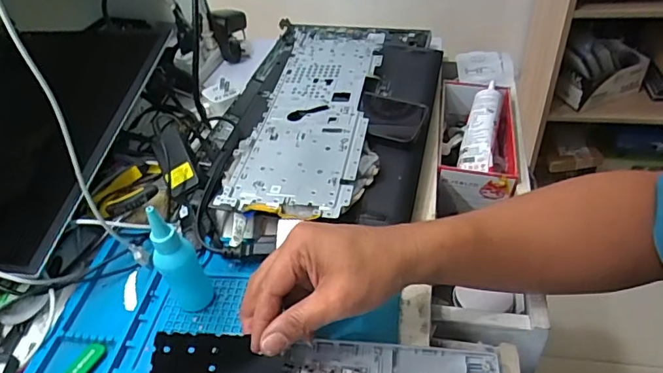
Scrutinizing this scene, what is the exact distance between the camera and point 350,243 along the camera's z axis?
1.190 ft

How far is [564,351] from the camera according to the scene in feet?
3.756

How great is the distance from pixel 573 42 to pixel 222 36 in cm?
76.3

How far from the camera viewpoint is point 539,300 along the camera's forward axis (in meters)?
0.453

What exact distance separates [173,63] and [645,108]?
1.086m

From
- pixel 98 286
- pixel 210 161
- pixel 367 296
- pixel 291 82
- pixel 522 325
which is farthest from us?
pixel 291 82

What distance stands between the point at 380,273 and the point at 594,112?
1061mm

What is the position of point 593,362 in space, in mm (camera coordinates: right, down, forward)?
(605, 407, 1130)

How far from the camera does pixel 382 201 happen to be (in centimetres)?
51.0

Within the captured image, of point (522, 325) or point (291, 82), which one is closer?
point (522, 325)

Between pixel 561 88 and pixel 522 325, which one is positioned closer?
pixel 522 325

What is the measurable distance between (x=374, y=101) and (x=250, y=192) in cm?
20.9

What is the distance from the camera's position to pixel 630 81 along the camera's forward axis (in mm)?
1177

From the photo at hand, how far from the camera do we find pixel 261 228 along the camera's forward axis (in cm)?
53.3

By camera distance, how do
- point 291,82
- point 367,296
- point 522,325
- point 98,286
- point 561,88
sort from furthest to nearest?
point 561,88
point 291,82
point 98,286
point 522,325
point 367,296

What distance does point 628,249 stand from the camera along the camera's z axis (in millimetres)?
389

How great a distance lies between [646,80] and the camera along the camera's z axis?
1.194m

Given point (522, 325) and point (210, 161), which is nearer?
point (522, 325)

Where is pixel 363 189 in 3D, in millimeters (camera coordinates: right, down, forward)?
(34, 3, 517)

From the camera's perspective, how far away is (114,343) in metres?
0.444

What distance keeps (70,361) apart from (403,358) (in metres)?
0.296

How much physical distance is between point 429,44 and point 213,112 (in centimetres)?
35.0

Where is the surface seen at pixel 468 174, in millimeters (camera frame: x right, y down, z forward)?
(160, -14, 572)
